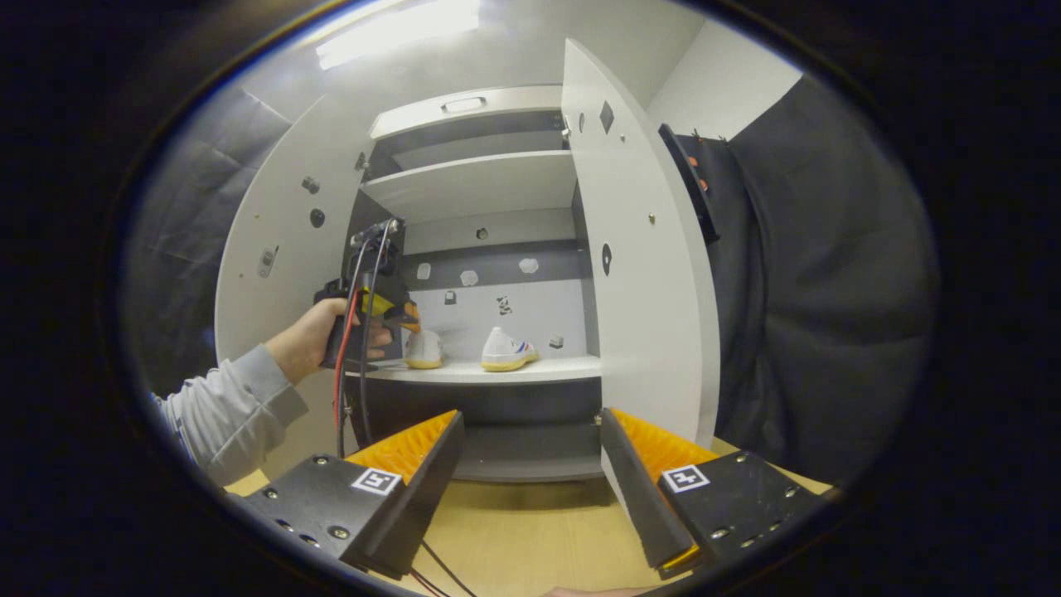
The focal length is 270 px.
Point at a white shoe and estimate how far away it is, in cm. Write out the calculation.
Pixel: (506, 353)
Edge pixels: (485, 344), (523, 365)
Span in the image = √((523 - 485)² + (365 - 344)²) = 43 px
True span ≈ 7.0 cm
Depth = focal length × true span / span in the image = 270 × 7.0 / 43 = 44.0 cm
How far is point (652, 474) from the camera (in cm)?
7.3
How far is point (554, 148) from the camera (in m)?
0.62
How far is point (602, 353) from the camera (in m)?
0.37
